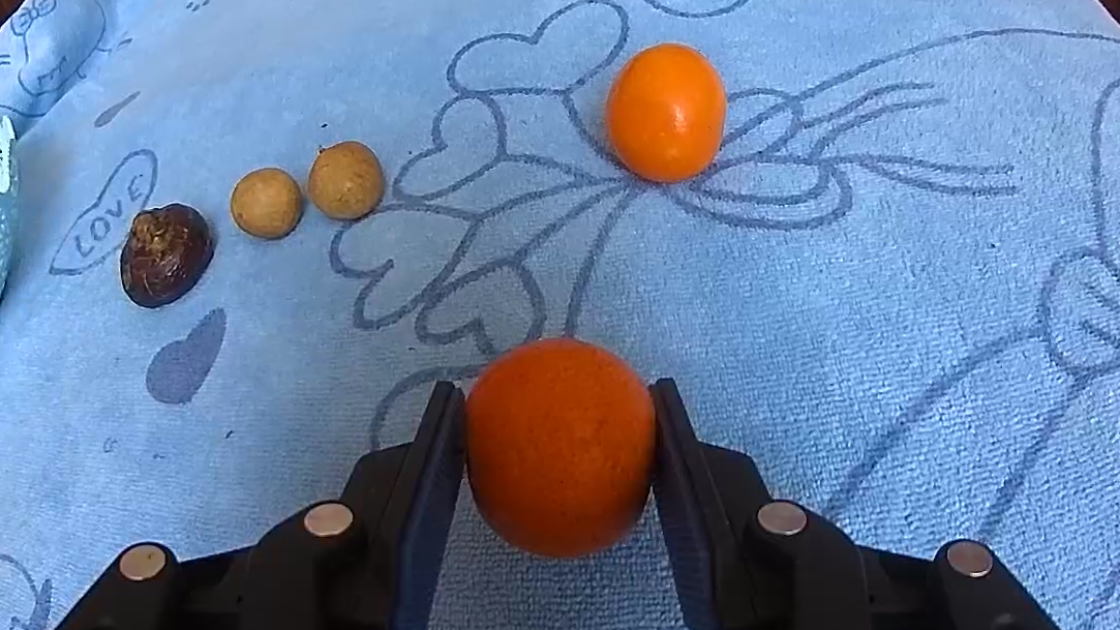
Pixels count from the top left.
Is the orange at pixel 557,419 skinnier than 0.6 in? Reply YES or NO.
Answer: NO.
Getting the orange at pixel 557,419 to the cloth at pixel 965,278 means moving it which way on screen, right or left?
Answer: Right.
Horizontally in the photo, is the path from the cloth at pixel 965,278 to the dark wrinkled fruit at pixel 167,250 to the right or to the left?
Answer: Left.
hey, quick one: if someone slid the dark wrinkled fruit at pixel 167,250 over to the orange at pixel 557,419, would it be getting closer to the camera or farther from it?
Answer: Closer.
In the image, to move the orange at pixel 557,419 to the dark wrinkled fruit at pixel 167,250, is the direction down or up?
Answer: Up.
